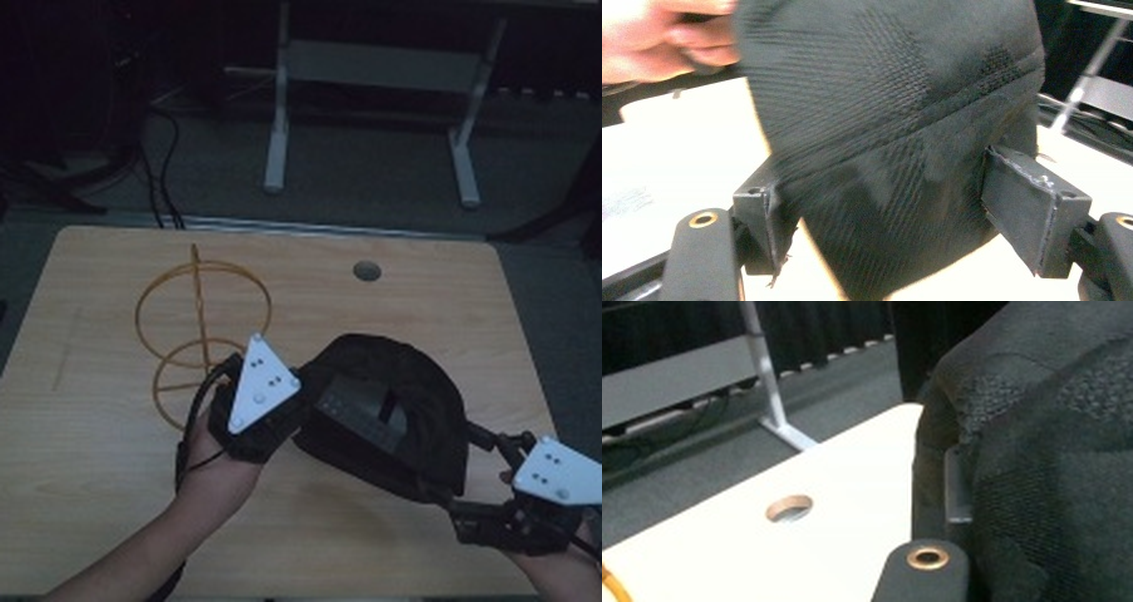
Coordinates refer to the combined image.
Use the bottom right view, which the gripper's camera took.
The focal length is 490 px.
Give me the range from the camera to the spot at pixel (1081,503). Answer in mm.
64 mm
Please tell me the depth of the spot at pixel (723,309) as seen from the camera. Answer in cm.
209.9 cm
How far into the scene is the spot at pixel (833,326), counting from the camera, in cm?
250.9 cm
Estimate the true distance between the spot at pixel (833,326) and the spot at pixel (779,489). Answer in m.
2.058 m
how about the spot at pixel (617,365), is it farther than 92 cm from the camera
yep
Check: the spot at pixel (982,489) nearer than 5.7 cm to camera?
nope
